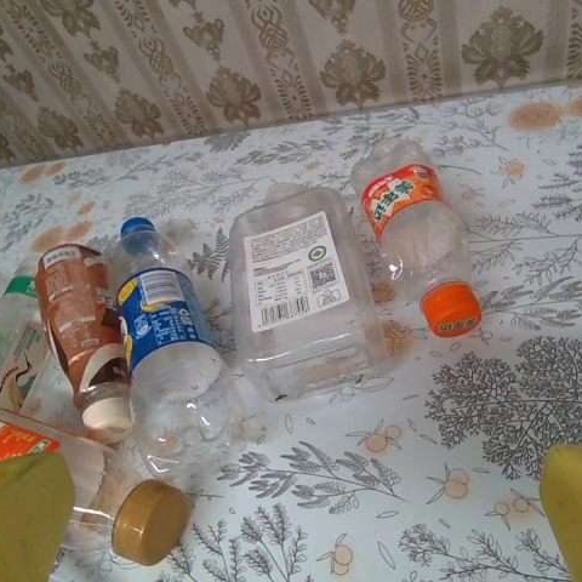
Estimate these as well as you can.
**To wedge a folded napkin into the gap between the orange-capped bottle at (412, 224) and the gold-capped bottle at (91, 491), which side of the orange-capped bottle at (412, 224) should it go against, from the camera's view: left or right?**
Left.

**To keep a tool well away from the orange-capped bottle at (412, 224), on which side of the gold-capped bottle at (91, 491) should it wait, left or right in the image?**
Left.

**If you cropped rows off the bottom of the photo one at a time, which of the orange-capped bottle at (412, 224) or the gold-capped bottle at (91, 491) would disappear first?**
The gold-capped bottle.

